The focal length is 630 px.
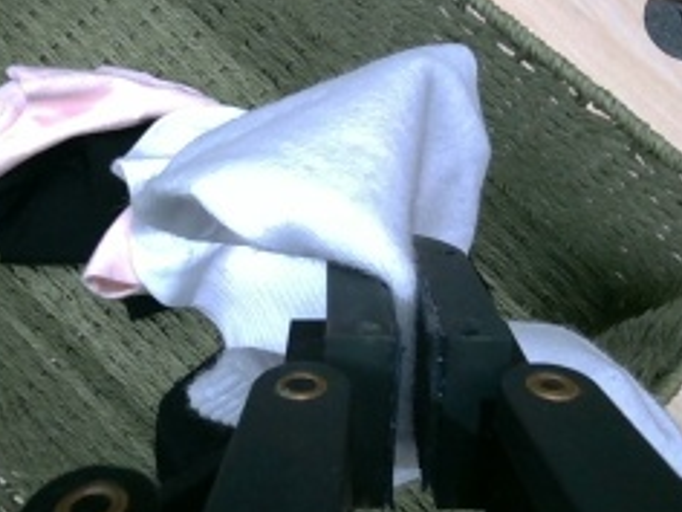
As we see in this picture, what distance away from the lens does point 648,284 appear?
0.276m

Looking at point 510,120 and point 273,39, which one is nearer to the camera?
point 510,120

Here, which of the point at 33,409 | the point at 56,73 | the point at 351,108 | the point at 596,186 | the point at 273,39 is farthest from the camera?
the point at 273,39

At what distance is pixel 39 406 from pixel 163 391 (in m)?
0.063

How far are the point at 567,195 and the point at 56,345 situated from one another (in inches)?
10.14

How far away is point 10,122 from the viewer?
30.8 centimetres

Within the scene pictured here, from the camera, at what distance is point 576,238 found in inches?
12.03

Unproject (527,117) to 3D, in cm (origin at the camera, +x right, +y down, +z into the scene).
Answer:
(7.5, -5.6, 25.3)

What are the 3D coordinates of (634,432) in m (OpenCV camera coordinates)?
(0.030, 0.018, 0.064)

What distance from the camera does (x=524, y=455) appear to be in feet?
0.212

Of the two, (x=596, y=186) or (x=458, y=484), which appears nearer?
(x=458, y=484)

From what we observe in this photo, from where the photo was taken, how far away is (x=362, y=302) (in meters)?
0.090

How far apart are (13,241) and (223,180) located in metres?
0.254

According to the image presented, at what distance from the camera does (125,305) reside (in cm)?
31.1

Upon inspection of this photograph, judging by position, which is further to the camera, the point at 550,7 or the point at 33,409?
the point at 550,7

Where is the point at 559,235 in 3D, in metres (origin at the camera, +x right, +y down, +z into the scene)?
(0.110, -0.010, 0.317)

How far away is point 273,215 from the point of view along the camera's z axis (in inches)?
4.07

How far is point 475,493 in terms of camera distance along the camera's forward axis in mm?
82

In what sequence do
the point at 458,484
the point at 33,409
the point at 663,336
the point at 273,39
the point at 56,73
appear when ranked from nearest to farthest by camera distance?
the point at 458,484
the point at 663,336
the point at 56,73
the point at 33,409
the point at 273,39

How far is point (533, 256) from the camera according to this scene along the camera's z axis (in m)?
0.320

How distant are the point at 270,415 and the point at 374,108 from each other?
0.254 feet

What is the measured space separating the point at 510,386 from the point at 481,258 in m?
0.253

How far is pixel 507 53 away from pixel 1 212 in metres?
0.251
